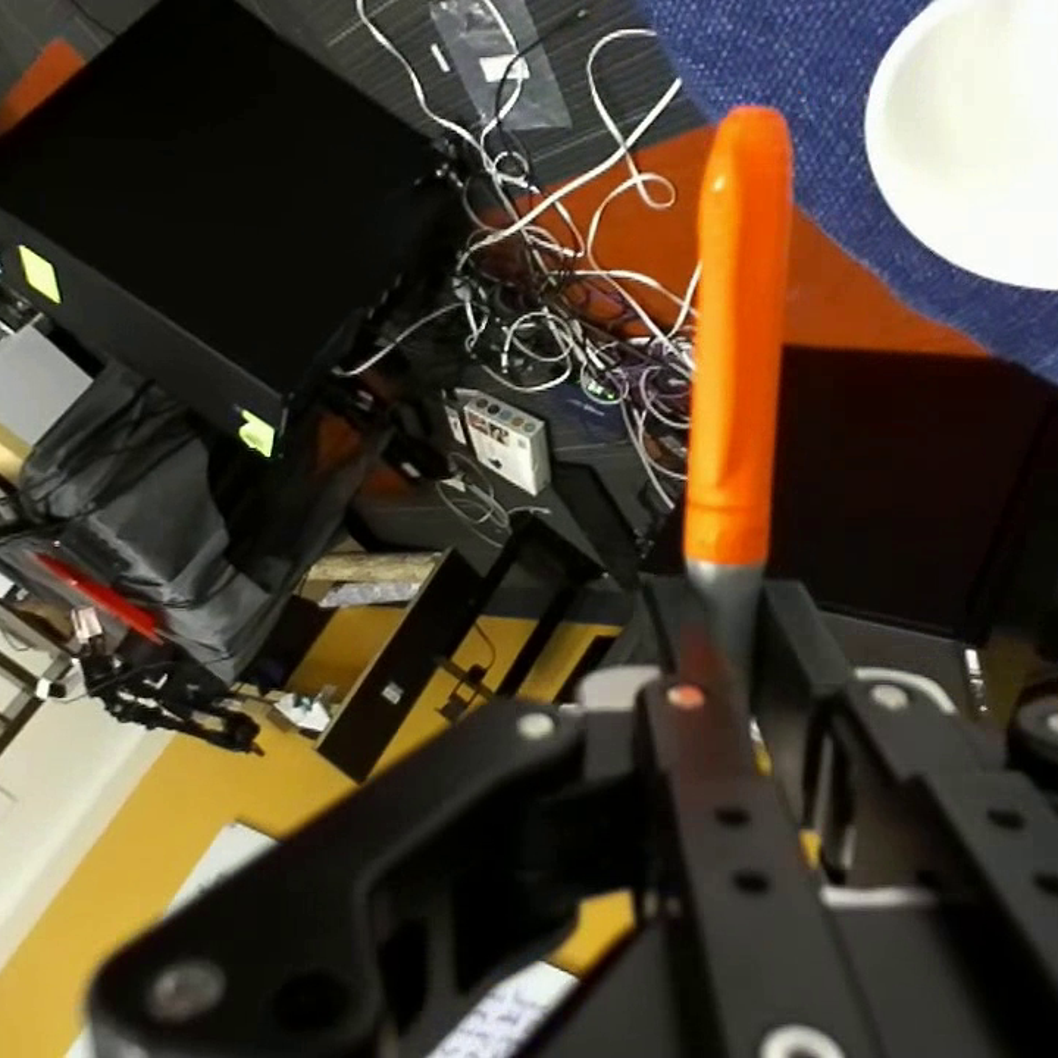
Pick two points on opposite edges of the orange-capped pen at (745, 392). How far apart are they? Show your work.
Real size ≈ 1.1 cm
Opposite edges: (694, 390), (777, 394)
Size in pixels = sqrt((777 - 694)^2 + (394 - 390)^2) = 83 px
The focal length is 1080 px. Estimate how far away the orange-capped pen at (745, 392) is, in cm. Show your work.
Distance = focal length * real size / size in pixels = 1080 * 1.1 / 83 = 14.3 cm
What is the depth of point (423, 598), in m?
2.88
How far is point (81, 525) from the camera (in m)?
1.62
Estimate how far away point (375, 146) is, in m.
1.67
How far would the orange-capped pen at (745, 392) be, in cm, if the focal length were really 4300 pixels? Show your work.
Distance = focal length * real size / size in pixels = 4300 * 1.1 / 83 = 57.0 cm
